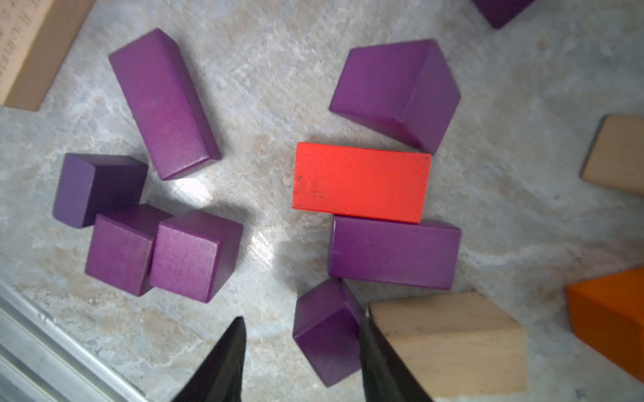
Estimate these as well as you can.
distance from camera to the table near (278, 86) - 0.113 m
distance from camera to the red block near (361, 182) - 0.102 m
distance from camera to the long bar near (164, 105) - 0.103 m
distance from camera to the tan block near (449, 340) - 0.098 m
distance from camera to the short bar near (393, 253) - 0.107 m
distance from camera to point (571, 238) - 0.115 m
